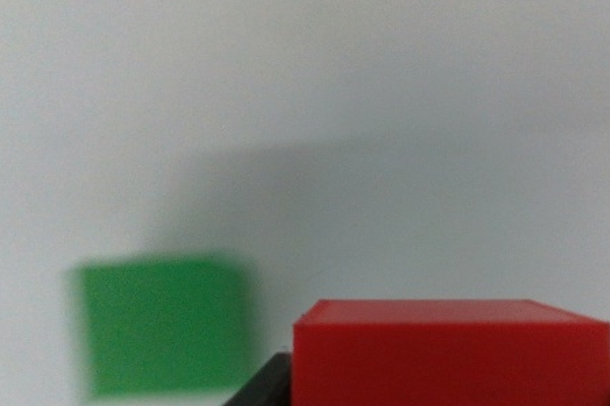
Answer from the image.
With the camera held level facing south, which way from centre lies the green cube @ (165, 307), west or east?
east
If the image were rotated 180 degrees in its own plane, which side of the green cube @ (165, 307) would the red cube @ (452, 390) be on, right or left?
left
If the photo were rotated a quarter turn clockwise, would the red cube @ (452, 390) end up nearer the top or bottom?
bottom
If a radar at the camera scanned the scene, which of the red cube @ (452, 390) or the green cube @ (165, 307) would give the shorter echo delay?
the red cube
